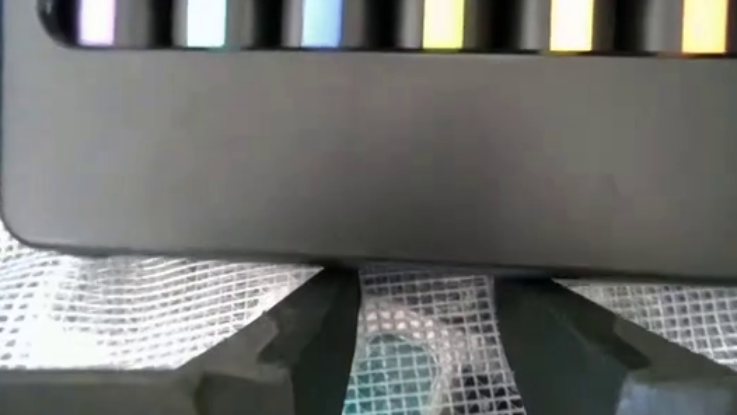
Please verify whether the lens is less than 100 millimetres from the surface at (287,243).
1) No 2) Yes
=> 2
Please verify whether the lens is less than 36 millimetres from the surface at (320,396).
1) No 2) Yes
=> 1
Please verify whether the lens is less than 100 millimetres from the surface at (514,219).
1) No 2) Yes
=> 2
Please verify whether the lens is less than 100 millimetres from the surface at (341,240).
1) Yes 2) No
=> 1
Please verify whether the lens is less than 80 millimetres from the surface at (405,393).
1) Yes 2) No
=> 2
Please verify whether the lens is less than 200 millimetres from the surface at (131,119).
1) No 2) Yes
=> 2
